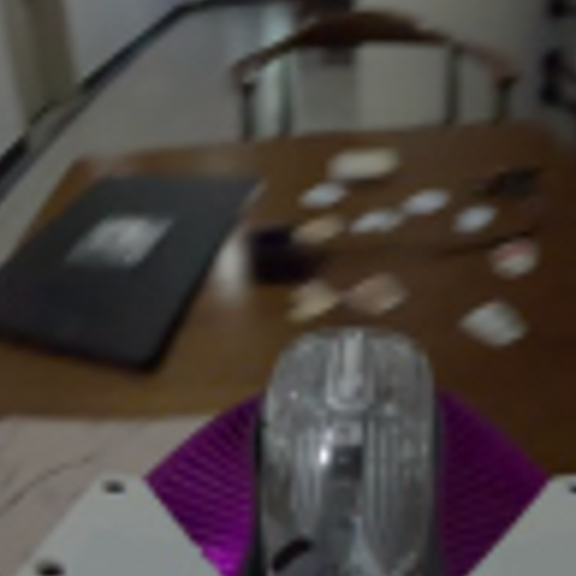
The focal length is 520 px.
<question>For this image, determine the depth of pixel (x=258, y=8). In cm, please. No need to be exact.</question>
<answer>619 centimetres</answer>
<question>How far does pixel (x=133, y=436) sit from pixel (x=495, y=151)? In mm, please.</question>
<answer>574 millimetres</answer>
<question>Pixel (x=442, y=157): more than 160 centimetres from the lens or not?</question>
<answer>no</answer>
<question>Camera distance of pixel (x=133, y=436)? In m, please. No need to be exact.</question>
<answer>0.35 metres</answer>
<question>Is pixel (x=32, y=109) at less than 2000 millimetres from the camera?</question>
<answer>no</answer>
